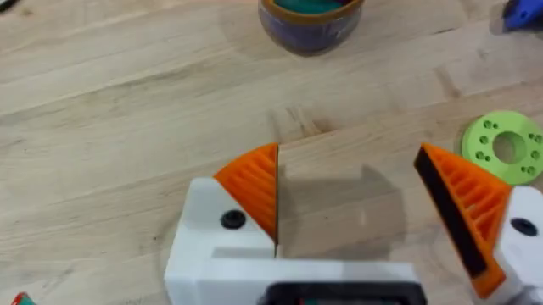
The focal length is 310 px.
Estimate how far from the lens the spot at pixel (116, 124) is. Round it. 31 cm
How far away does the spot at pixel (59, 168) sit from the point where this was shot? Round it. 31 cm
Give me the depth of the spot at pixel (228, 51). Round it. 32 cm
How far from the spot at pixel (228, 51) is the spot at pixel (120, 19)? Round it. 13 cm
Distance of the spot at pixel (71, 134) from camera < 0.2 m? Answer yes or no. no
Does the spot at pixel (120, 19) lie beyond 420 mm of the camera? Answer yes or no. no
